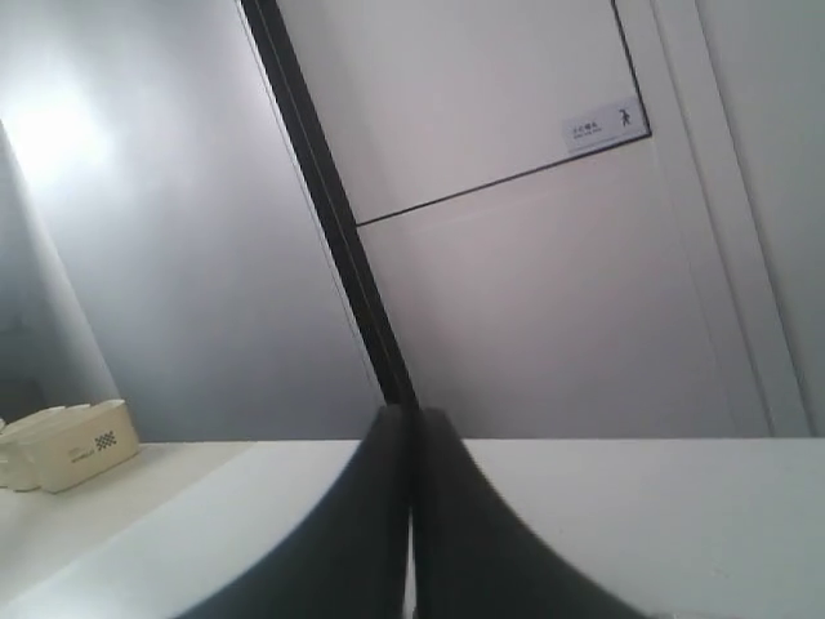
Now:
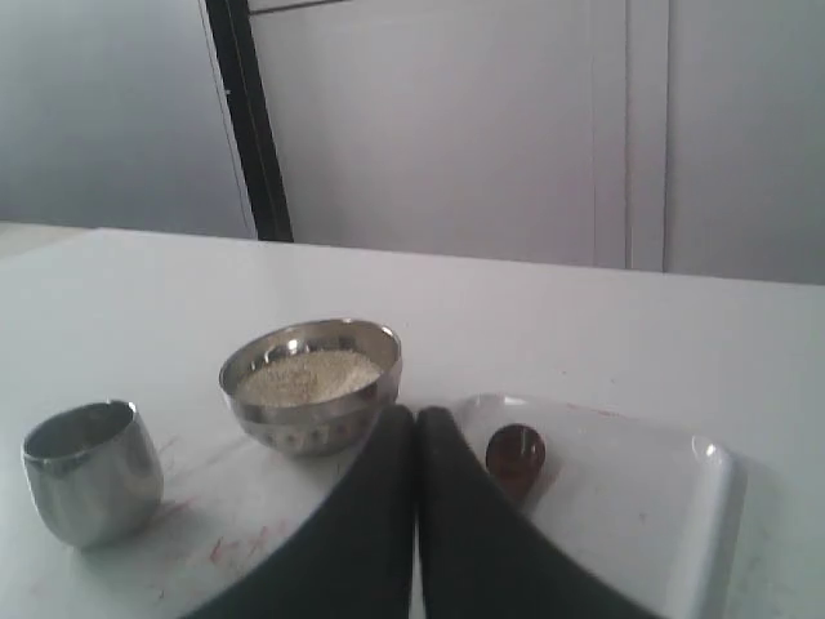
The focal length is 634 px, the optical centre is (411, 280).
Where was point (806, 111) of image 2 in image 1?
out of view
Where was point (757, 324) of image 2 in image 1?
out of view
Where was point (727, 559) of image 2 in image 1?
out of view
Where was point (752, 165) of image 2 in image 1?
out of view
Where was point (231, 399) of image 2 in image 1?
out of view
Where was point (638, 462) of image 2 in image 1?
out of view
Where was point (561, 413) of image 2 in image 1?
out of view
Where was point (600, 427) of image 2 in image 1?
out of view
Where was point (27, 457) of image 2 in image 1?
out of view
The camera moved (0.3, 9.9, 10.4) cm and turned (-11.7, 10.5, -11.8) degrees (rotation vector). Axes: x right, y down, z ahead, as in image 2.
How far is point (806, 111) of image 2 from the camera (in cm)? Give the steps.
Same point in image 1: out of view, so can't triangulate
Depth ≈ 97.5 cm
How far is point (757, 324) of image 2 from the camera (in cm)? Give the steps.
Same point in image 1: out of view, so can't triangulate
Depth ≈ 60.7 cm
